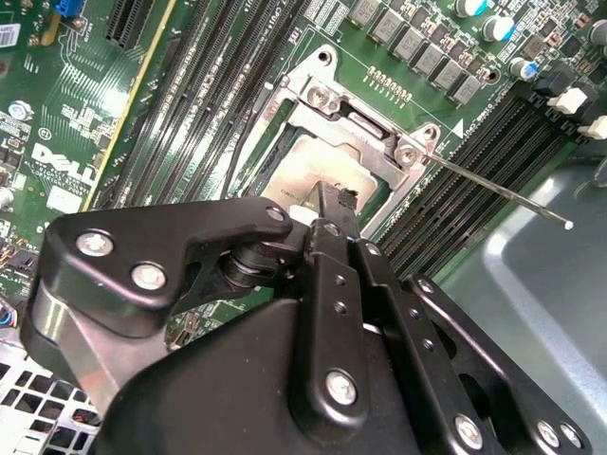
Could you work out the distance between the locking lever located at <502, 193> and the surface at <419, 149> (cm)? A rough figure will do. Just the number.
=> 5
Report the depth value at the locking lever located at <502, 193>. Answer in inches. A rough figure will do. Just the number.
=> 5
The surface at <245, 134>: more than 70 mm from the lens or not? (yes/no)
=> Yes.
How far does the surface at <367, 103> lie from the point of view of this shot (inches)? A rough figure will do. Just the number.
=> 6
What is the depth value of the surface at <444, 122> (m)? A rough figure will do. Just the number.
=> 0.16
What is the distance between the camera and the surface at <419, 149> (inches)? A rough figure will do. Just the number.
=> 6
